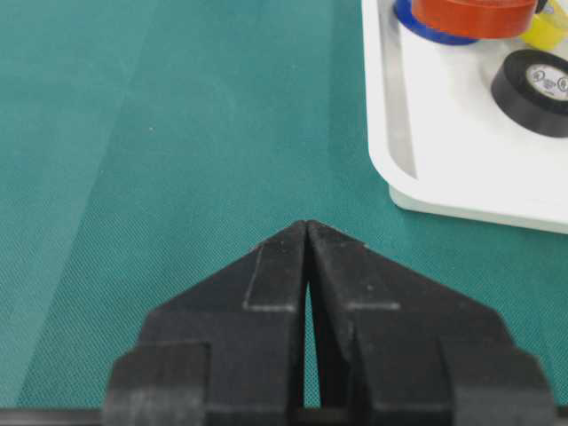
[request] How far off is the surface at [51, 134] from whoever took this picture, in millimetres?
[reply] Approx. 328mm.
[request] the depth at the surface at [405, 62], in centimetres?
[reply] Approx. 38cm.
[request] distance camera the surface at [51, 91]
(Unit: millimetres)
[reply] Approx. 350mm.
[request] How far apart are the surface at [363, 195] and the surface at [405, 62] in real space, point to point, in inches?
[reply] Approx. 5in.
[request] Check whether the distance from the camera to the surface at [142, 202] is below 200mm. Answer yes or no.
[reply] No.
